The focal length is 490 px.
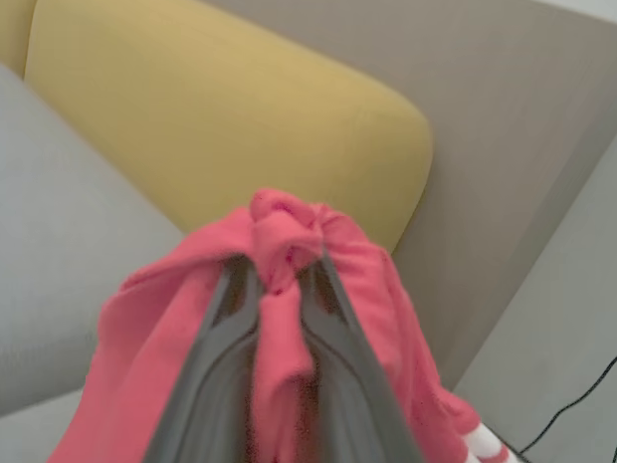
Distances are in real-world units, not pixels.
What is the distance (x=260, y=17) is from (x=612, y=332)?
1.02 metres

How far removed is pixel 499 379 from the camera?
1.11m

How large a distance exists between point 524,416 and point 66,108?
1.29 metres

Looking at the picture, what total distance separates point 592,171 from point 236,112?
68.4cm

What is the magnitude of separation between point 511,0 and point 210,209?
0.61 meters

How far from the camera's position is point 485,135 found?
842 mm

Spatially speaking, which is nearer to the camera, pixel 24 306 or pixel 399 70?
pixel 24 306

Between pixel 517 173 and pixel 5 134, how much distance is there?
894mm

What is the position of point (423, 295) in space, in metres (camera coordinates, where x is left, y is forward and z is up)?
(-0.216, 0.941, -0.120)

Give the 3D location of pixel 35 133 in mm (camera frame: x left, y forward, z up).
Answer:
(526, 895, 188)

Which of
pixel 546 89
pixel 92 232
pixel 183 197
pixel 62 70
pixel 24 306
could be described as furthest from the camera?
pixel 62 70

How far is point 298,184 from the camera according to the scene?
2.363ft

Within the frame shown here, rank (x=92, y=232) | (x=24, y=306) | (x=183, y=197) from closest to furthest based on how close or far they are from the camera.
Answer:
1. (x=24, y=306)
2. (x=92, y=232)
3. (x=183, y=197)

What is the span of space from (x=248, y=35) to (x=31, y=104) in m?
0.55

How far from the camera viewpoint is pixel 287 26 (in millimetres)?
1107

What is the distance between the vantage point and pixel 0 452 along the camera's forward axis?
0.36m

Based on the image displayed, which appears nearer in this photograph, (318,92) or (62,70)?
(318,92)

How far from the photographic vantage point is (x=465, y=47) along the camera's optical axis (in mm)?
851

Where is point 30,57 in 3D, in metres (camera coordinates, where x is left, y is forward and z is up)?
(0.790, 1.307, 0.495)

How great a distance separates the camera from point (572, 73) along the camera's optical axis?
75.2 centimetres

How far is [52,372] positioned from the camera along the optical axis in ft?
1.72

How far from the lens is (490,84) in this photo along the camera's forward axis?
0.83 meters
